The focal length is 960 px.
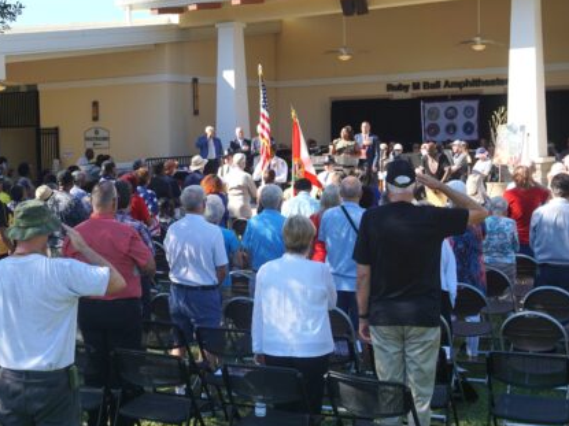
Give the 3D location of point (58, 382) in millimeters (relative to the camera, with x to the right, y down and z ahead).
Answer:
(-1038, 780, 4370)

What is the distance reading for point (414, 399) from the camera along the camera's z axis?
529cm

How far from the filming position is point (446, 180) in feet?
43.3

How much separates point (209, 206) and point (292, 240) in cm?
313

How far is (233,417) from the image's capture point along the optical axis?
213 inches

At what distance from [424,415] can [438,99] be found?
19.6 meters

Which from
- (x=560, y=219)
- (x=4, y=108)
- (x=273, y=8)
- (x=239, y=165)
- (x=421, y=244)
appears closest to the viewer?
(x=421, y=244)

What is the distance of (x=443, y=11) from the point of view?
23.9m

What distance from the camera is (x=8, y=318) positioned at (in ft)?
14.3

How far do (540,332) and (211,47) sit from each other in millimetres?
17960

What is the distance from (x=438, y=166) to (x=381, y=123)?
7.58 m

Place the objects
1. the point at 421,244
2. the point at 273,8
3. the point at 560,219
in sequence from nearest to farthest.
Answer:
1. the point at 421,244
2. the point at 560,219
3. the point at 273,8

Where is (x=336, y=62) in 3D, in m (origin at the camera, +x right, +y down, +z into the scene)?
(1.39, -4.04, 25.63)

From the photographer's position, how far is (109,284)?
4463 mm

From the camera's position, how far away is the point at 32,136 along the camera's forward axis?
25769 millimetres

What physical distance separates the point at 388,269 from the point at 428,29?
19807 millimetres

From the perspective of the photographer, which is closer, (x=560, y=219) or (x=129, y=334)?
(x=129, y=334)

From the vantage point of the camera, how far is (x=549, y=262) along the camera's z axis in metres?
7.81

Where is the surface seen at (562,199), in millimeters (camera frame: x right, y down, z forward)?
(2250, -112, 7811)

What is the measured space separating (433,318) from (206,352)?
7.02ft

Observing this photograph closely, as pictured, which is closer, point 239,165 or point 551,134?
point 239,165

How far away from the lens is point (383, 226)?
524cm
